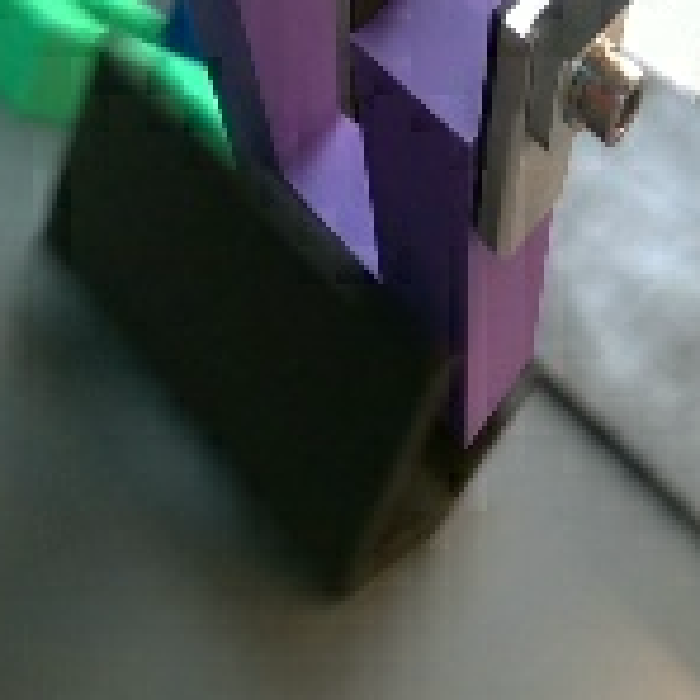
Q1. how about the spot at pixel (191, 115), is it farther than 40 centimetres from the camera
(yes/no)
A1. no

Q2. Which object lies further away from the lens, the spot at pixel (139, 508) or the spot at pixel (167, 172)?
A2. the spot at pixel (167, 172)

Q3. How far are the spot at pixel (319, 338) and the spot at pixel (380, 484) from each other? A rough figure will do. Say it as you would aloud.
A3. three centimetres

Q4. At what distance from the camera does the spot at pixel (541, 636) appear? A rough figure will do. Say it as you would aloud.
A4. twenty centimetres

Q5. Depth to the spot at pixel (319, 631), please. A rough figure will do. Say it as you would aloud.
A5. sixteen centimetres

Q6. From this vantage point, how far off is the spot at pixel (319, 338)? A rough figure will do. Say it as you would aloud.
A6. seventeen centimetres

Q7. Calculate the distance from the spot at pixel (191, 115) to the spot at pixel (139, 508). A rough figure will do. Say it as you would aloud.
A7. eight centimetres

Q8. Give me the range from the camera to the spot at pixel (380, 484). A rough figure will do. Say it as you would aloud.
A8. sixteen centimetres

